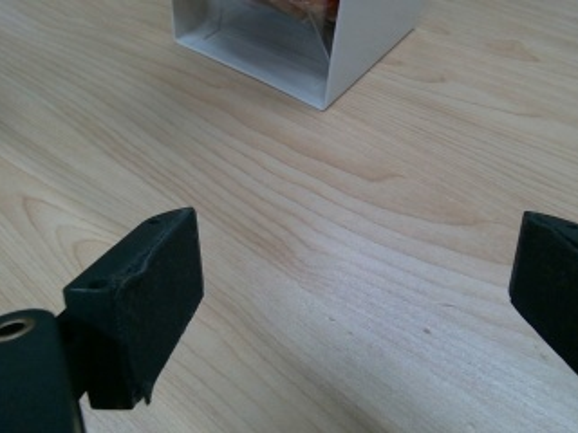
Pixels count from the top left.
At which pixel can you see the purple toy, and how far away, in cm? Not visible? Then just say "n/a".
n/a
distance from the spot at pixel [2, 143] to the spot at pixel [456, 128] in cm?
The distance separating the spot at pixel [2, 143] and the spot at pixel [456, 128] is roughly 27 cm.
Between the spot at pixel [340, 329] and the spot at pixel [414, 249], how far is it in cm?
In the real scene, the spot at pixel [414, 249] and the spot at pixel [340, 329] are separated by 5 cm, point to point.
